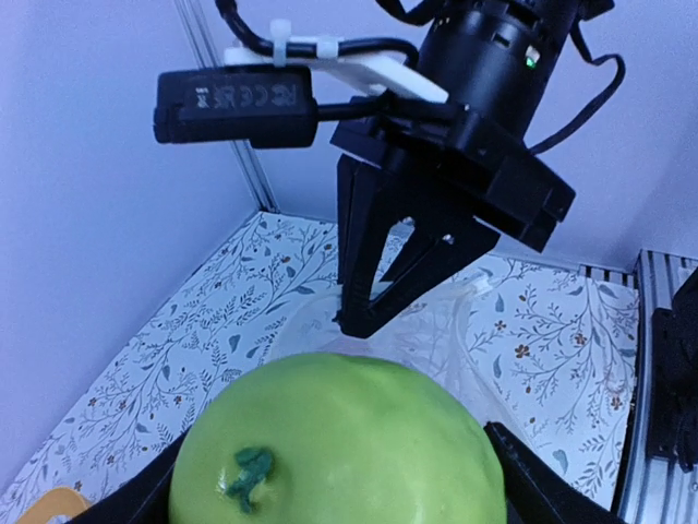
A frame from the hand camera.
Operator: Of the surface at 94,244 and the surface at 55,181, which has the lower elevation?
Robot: It's the surface at 94,244.
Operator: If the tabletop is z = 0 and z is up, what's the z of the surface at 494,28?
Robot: Its height is 35 cm.
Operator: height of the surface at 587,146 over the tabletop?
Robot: It's 16 cm up.
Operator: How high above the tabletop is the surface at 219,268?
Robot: It's 0 cm up.
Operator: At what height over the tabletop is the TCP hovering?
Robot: The drop is 28 cm.
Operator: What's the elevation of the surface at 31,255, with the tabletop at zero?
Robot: Its height is 22 cm.
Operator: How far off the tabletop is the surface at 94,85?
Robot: It's 38 cm up.
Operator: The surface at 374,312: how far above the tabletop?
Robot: It's 25 cm up.
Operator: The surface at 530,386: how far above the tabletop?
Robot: It's 0 cm up.
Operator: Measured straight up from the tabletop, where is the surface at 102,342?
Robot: Its height is 3 cm.
